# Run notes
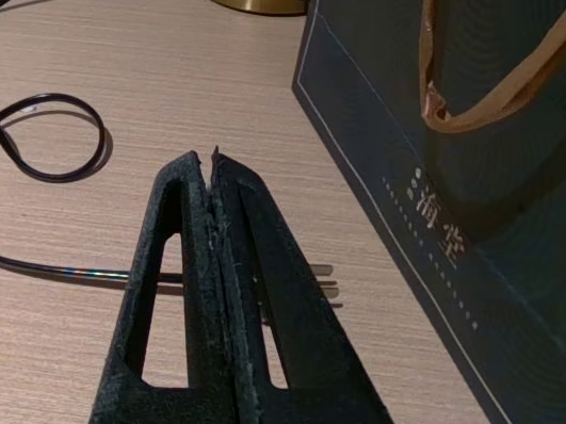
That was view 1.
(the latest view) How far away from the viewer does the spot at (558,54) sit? about 188 millimeters
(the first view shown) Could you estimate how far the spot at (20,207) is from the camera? about 324 millimeters
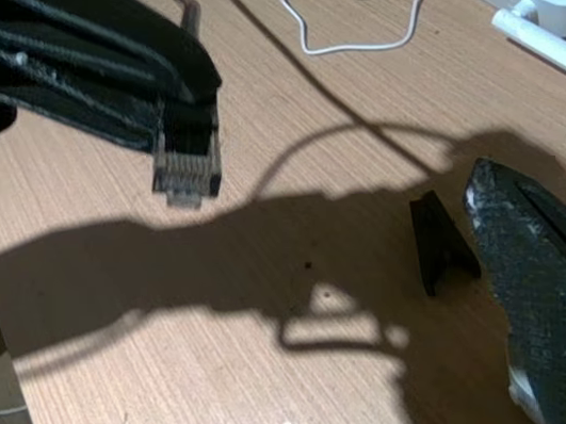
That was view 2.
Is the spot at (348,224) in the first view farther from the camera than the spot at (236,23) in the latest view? nope
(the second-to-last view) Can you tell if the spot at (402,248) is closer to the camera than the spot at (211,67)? yep
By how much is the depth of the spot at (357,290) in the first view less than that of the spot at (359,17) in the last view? 233 millimeters
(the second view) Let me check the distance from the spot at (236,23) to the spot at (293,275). about 260 millimeters
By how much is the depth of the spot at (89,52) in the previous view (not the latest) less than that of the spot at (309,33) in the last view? 138 millimeters
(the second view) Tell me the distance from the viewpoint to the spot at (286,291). about 449 millimeters
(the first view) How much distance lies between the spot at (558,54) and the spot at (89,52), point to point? about 314 millimeters
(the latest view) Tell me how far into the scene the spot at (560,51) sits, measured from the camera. about 457 millimeters
